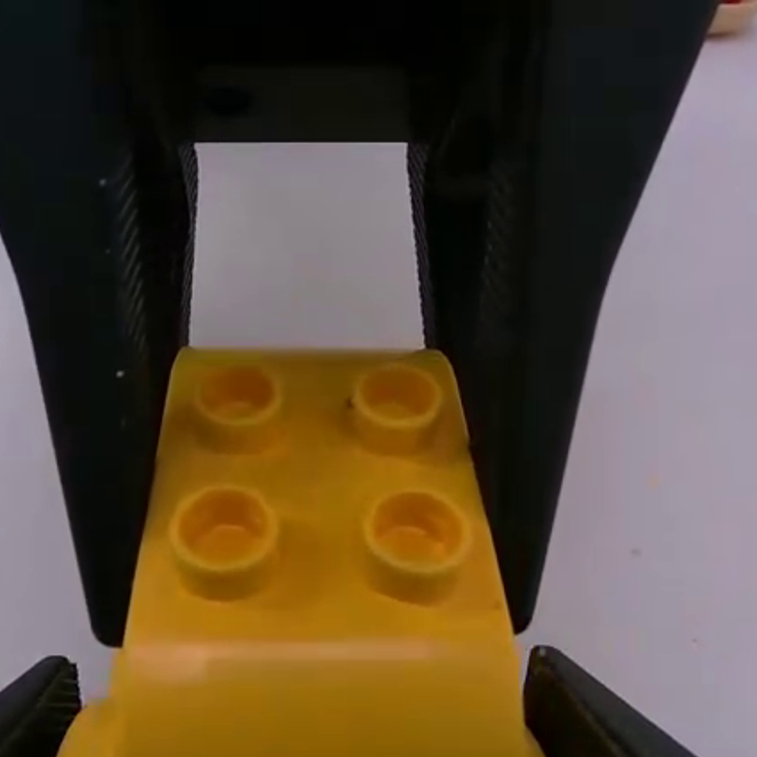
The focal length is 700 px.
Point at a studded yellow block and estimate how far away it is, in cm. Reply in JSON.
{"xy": [316, 690], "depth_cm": 5.6}
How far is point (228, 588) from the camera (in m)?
0.060
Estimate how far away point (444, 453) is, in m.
0.073
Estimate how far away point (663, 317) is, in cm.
18.5
